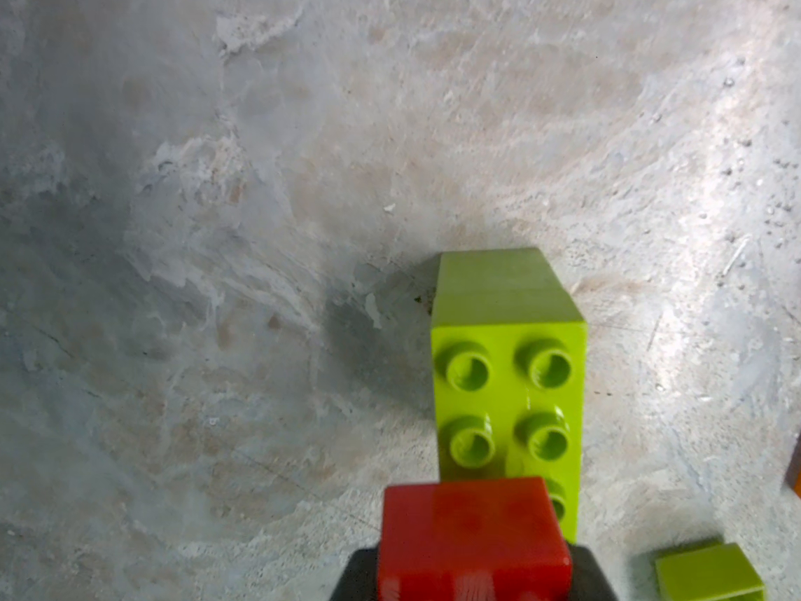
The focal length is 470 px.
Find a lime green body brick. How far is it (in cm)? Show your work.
Position in the image: (506, 327)
Edges: (434, 388), (583, 395)
Span in the image = sqrt((583 - 434)**2 + (395 - 388)**2) = 149 px
Actual span ~ 3.2 cm
Distance from the camera = focal length * actual span / span in the image = 470 * 3.2 / 149 = 10.1 cm
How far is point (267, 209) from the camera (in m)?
0.143
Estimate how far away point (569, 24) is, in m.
0.128
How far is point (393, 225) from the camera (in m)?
0.145
